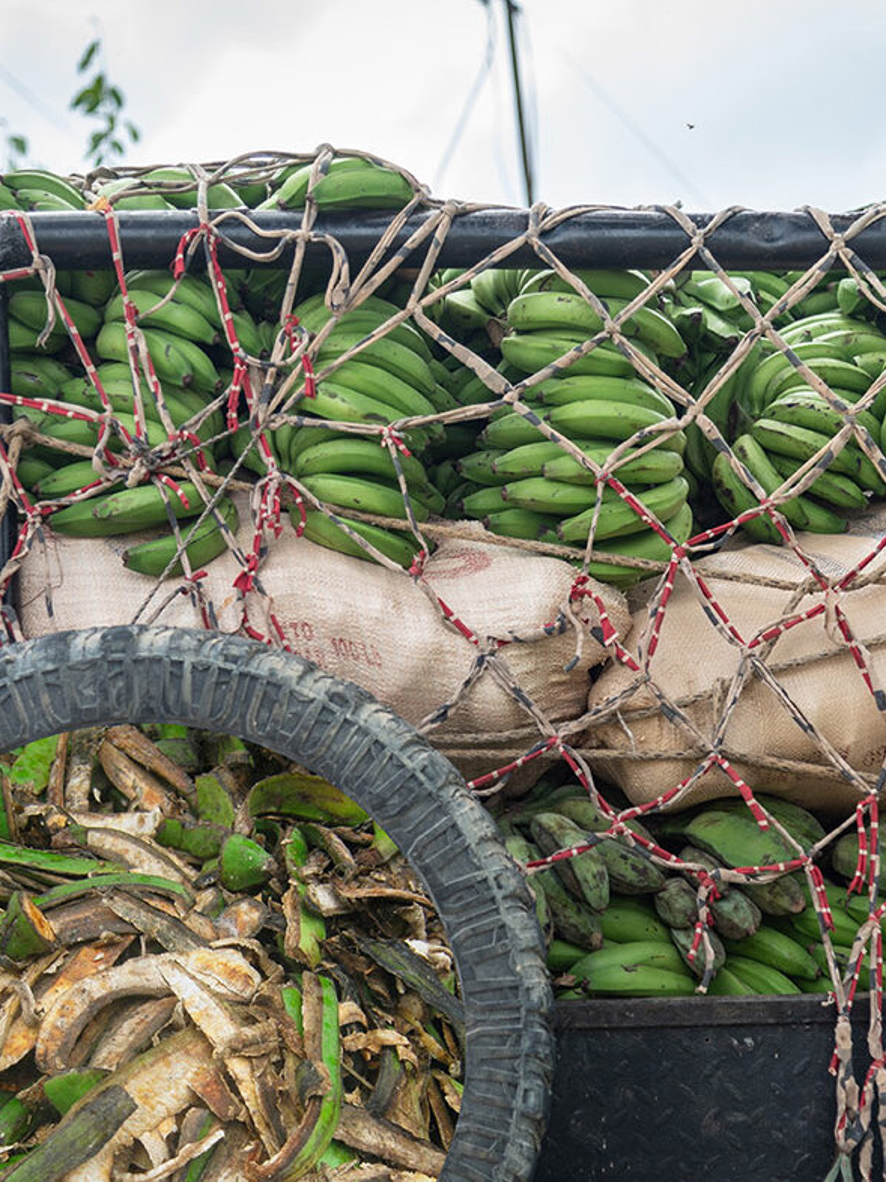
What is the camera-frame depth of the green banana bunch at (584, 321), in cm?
229.9
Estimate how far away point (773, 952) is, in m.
2.273
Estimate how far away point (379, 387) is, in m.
2.246
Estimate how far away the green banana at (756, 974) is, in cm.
226.4
